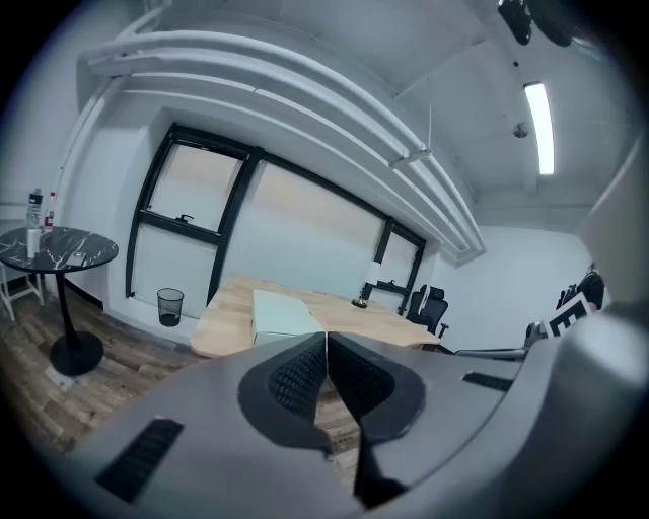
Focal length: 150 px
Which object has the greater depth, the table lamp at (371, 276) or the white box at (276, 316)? That's the table lamp.
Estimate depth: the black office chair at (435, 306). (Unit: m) Looks like 1.718m.
